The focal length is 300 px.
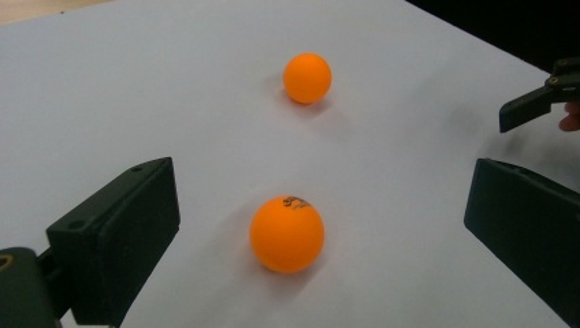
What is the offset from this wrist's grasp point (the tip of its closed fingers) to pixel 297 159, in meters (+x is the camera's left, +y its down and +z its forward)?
(0.004, -0.006, 0.107)

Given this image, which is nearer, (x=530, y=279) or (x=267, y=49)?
(x=530, y=279)

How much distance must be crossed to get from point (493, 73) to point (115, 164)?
405 mm

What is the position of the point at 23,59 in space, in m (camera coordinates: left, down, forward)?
(0.206, -0.081, 0.229)

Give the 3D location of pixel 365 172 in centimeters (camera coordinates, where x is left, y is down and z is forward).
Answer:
(-5.7, 0.7, 22.4)

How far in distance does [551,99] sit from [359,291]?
0.690ft

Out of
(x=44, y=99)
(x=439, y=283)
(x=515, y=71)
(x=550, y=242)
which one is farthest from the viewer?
(x=515, y=71)

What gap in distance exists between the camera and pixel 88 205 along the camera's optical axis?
0.215 feet

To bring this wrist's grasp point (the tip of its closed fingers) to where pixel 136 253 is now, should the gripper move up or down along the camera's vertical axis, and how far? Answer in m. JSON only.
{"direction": "down", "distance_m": 0.019}

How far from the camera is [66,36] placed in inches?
9.98

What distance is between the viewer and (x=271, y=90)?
0.260 meters

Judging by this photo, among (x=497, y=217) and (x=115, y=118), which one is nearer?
(x=497, y=217)

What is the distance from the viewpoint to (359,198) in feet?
0.684

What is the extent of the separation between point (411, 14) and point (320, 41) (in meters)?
0.175

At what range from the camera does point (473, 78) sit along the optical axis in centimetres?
33.8

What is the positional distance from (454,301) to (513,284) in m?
0.048

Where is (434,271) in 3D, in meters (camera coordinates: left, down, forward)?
(-0.091, 0.068, 0.186)

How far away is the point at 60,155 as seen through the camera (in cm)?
18.6

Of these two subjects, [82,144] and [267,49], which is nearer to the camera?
[82,144]

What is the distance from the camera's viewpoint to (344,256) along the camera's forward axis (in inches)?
7.12

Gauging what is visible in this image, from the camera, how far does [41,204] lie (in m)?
0.166

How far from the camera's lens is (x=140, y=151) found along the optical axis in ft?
0.649

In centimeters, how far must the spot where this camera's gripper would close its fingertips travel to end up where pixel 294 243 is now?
5.0

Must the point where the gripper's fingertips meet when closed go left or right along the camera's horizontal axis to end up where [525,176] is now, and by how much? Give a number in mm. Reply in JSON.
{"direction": "right", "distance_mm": 50}

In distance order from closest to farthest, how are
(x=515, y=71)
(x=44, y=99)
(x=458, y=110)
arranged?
1. (x=44, y=99)
2. (x=458, y=110)
3. (x=515, y=71)

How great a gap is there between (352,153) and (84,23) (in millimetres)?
267
